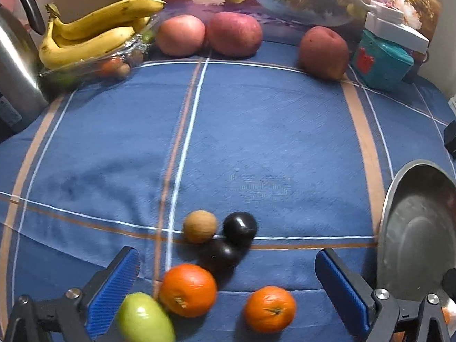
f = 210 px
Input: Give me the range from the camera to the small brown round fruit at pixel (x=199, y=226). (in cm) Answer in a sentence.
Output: The estimated depth of the small brown round fruit at pixel (x=199, y=226) from the camera is 15 centimeters.
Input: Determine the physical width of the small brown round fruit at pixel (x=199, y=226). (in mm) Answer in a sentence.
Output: The small brown round fruit at pixel (x=199, y=226) has a width of 26 millimeters.
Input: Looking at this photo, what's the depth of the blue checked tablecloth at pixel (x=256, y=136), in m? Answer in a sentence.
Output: From the lens, the blue checked tablecloth at pixel (x=256, y=136) is about 0.21 meters away.
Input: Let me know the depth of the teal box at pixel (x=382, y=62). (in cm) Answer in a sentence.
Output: The teal box at pixel (x=382, y=62) lies at roughly 21 centimeters from the camera.
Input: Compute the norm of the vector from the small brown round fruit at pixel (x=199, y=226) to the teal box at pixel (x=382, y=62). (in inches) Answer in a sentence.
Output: The distance of the small brown round fruit at pixel (x=199, y=226) from the teal box at pixel (x=382, y=62) is about 13 inches.
